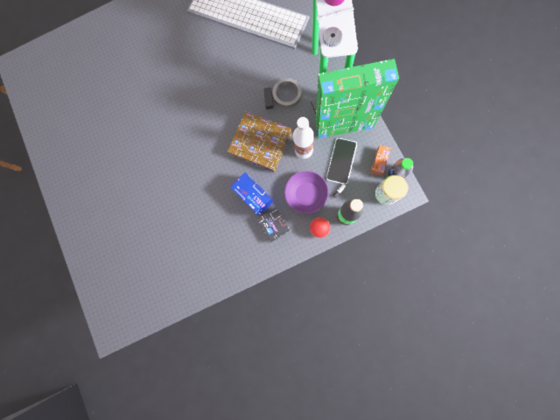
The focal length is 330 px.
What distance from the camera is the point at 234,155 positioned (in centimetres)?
109.6

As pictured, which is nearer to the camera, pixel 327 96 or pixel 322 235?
pixel 327 96

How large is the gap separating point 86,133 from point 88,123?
0.121 feet

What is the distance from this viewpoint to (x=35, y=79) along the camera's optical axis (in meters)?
1.234

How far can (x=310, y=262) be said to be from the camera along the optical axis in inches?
67.52

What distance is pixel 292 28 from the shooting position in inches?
45.55

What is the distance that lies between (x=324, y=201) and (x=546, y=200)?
1.356 meters

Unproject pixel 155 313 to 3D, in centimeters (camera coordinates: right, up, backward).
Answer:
(-40.8, -33.9, -107.2)

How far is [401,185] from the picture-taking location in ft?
3.135

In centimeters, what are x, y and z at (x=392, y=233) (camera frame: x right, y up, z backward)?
(58.4, -12.0, -170.2)

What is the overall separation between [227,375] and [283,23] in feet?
5.303

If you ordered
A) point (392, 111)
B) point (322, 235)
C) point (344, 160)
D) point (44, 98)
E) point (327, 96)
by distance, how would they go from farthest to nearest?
1. point (392, 111)
2. point (44, 98)
3. point (344, 160)
4. point (322, 235)
5. point (327, 96)

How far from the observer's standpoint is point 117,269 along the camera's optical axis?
1.104 metres

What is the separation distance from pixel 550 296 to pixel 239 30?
186.4cm

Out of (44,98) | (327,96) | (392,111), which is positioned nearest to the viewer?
(327,96)

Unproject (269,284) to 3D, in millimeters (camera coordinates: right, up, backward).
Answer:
(-57, -392, -1717)

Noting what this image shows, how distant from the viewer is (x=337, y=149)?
1091mm

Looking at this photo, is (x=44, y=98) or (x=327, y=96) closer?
(x=327, y=96)

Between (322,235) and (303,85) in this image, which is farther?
(303,85)

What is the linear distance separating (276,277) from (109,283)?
2.752 feet

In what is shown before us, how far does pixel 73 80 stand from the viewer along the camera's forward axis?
122.0 cm

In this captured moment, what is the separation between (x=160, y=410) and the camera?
5.488 feet

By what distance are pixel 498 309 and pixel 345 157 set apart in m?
1.202
